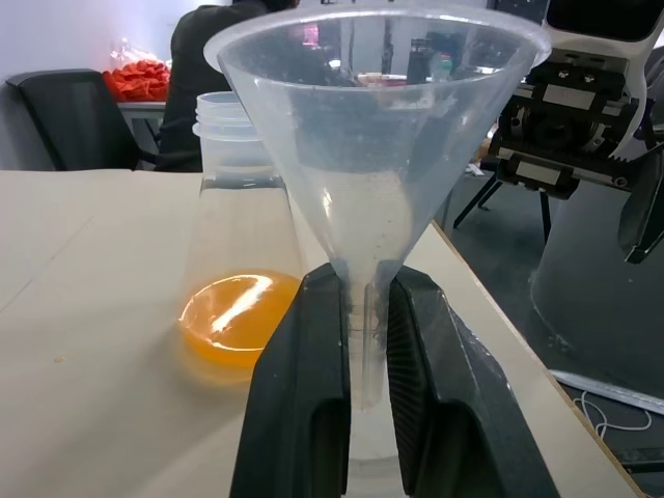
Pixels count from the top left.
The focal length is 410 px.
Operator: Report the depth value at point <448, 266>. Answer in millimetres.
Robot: Close to 397 millimetres.
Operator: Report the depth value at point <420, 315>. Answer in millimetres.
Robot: Close to 69 millimetres.
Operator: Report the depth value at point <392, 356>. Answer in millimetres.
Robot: Close to 78 millimetres.
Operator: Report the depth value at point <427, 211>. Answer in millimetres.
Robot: Close to 82 millimetres.
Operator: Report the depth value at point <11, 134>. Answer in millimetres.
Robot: Close to 874 millimetres.
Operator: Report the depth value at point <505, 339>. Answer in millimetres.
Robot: Close to 305 millimetres.
